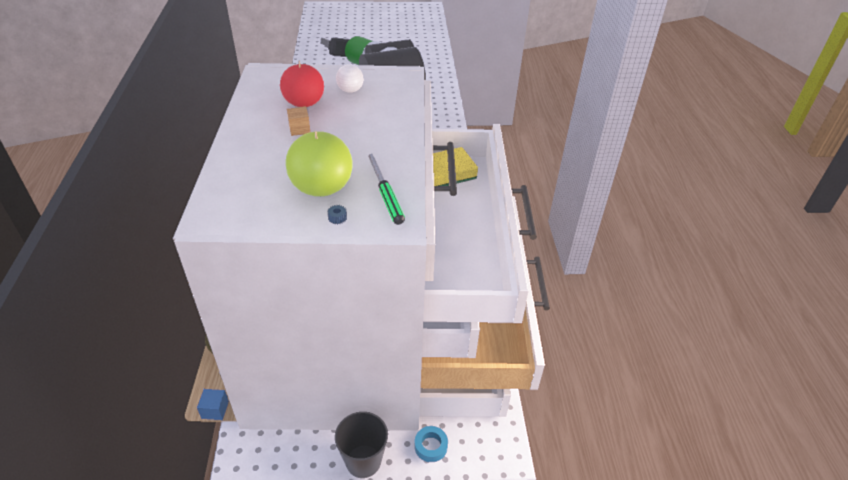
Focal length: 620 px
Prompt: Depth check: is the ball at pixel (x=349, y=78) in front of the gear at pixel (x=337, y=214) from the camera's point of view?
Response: No

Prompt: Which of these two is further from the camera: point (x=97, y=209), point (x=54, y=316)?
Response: point (x=97, y=209)

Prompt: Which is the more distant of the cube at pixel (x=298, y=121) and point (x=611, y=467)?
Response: point (x=611, y=467)

